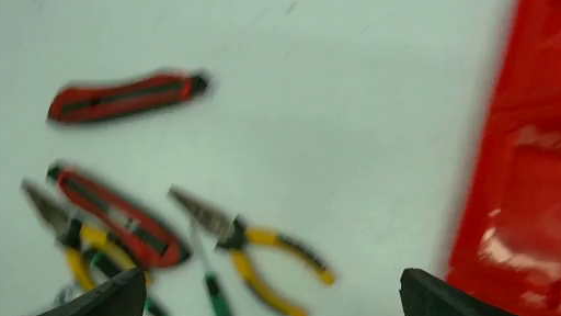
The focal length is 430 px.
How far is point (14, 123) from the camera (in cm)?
42.4
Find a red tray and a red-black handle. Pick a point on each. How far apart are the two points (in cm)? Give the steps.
Red tray: at (537, 252), depth ≈ 32.6 cm
Red-black handle: at (87, 104), depth ≈ 39.4 cm
Offset across the image ≈ 39.6 cm
Depth offset = 39.4 - 32.6 = 6.8 cm
Distance = √(offset across the image² + depth offset²) = √(39.6² + 6.8²) = 40.2 cm
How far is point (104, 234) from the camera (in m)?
0.383
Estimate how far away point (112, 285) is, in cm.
12.5
